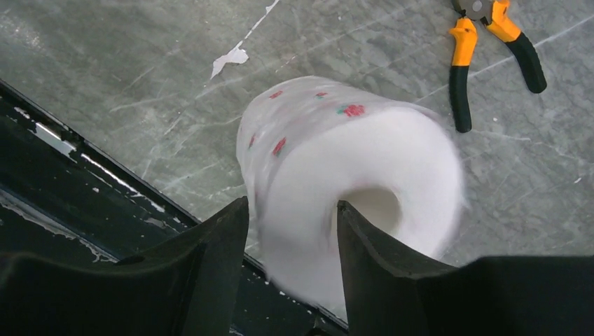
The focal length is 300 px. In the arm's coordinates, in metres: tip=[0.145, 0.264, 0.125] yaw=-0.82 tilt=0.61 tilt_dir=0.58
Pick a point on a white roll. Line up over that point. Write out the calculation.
White roll: at (337, 143)
Spot straight below the gripper: (290, 204)
Error right in the picture ~ 0.019 m
Error up in the picture ~ 0.033 m
Picture right, in the arm's axes = (cos(yaw), sin(yaw)) = (cos(-0.82), sin(-0.82)) = (0.682, -0.731)
Picture up, in the arm's axes = (-sin(yaw), cos(yaw)) = (0.731, 0.682)
Move = error right * picture right + error up * picture up = 0.019 * (0.682, -0.731) + 0.033 * (0.731, 0.682) = (0.037, 0.009) m
Goal = tip + move = (0.145, 0.264) + (0.037, 0.009) = (0.182, 0.273) m
Length of the move = sqrt(0.037**2 + 0.009**2) = 0.038 m
Lined up before the move (within 0.02 m)? 0.038 >= 0.02, so no
